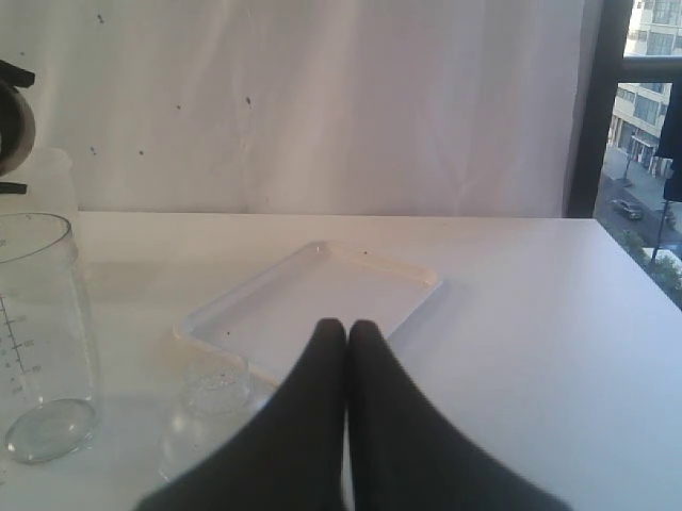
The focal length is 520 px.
Query: Which half of the photo should I crop off to keep the measuring cup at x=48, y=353, left or right?
Result: Right.
Query: If the camera panned right, would the measuring cup's distance from the centre of the view grow?
Result: Yes.
